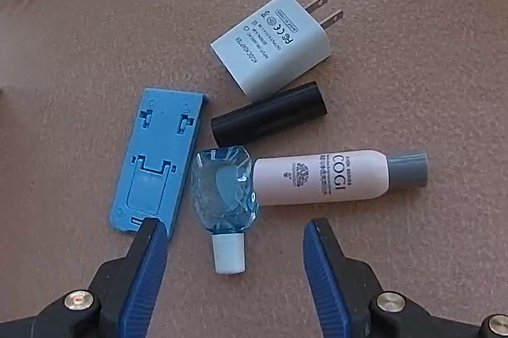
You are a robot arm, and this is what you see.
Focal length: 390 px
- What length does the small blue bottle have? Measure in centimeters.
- close to 5.5 cm
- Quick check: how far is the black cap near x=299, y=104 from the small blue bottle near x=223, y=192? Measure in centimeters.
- roughly 5.0 cm
